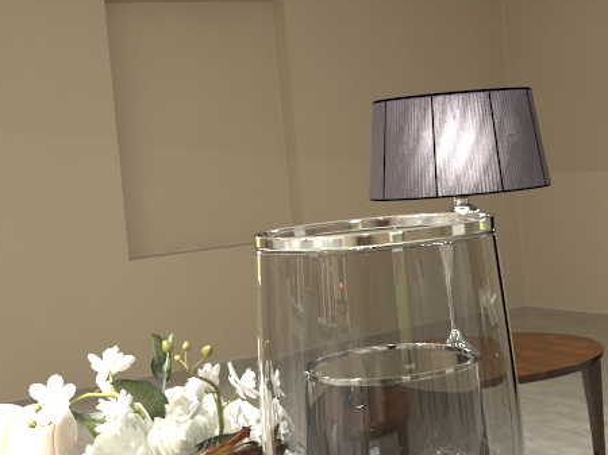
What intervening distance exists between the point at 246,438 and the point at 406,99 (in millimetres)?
1376

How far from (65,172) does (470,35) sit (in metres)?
2.67

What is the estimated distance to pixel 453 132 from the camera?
2.87 m

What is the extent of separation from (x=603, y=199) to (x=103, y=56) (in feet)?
9.48

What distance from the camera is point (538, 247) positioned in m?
7.31

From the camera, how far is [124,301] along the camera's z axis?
20.3 feet

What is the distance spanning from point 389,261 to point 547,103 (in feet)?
20.5

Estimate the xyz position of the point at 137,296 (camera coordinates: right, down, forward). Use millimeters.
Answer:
(-852, 352, 6221)

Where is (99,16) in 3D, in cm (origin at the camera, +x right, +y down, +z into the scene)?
(-103, -107, 611)

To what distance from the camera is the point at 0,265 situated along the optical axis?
19.3ft

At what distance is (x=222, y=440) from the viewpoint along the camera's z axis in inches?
68.7

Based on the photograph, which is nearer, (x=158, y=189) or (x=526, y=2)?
(x=158, y=189)

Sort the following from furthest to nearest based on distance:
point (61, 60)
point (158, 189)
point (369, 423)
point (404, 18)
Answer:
point (404, 18) > point (158, 189) > point (61, 60) > point (369, 423)

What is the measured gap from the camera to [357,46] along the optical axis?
6848mm

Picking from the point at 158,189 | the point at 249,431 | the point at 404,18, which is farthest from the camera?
the point at 404,18

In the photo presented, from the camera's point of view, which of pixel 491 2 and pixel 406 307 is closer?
pixel 406 307

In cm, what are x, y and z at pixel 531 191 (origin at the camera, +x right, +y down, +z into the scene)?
(141, -23, 731)

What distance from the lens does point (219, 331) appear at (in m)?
6.45

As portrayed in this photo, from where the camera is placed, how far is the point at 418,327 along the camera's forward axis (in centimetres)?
105

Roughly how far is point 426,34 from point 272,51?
38.5 inches

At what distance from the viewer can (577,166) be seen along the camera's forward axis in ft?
22.7

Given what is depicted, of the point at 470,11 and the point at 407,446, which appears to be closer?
the point at 407,446

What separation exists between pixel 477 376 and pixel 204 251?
5.37 metres
